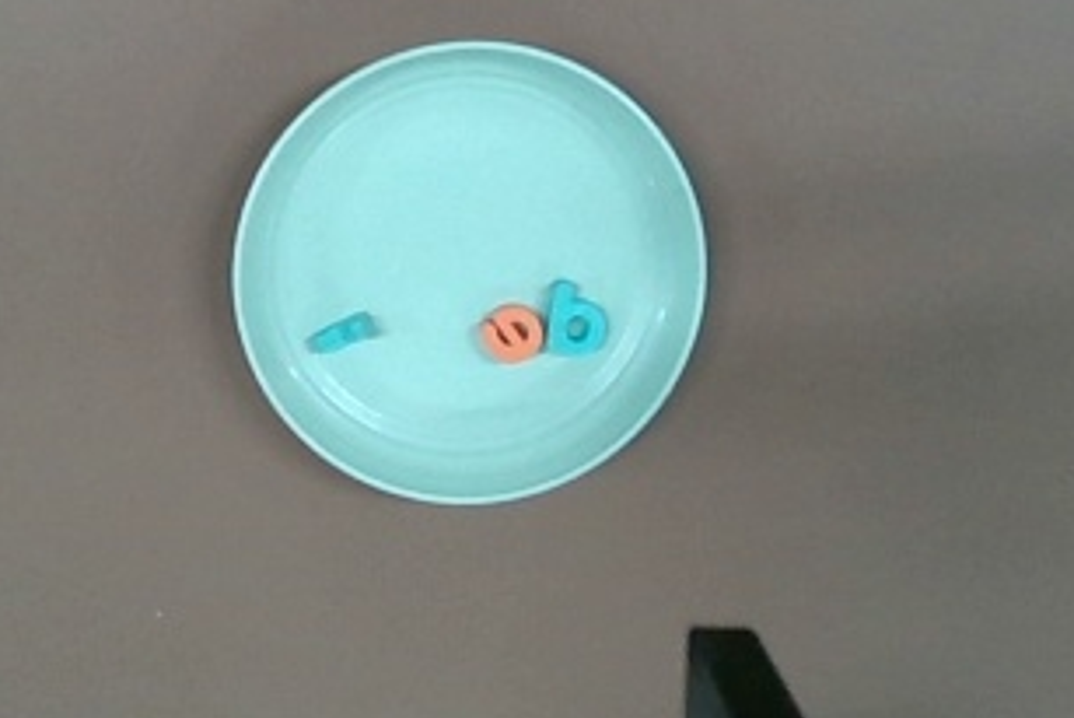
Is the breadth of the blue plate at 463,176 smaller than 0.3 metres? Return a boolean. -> true
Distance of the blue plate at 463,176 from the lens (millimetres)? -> approximately 583 millimetres
